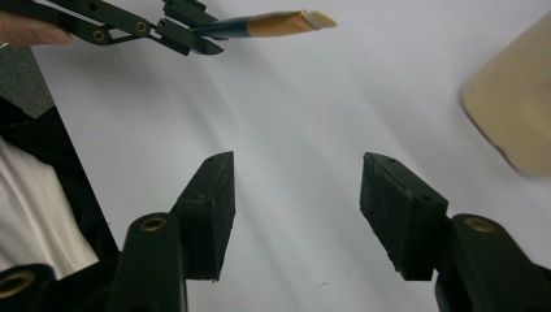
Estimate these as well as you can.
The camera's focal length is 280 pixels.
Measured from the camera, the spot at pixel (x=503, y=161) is 0.196 meters away.
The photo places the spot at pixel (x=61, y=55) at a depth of 0.258 meters.
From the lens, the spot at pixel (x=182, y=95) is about 0.236 meters away.
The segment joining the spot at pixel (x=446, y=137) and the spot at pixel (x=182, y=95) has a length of 0.207 meters.
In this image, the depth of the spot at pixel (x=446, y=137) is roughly 0.204 meters.
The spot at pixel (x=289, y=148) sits 0.216 meters from the camera.
